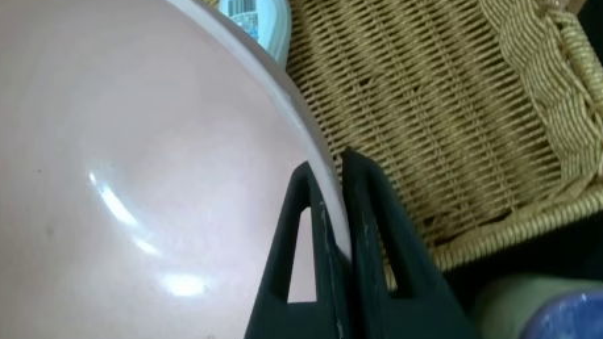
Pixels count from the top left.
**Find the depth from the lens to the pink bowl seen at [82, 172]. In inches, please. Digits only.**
6.9

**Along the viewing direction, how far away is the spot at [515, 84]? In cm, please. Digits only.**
26.2

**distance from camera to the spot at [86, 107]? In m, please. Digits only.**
0.165

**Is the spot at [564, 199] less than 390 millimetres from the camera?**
Yes

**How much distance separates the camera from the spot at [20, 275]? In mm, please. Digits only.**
167

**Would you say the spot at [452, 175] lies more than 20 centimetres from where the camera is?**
Yes

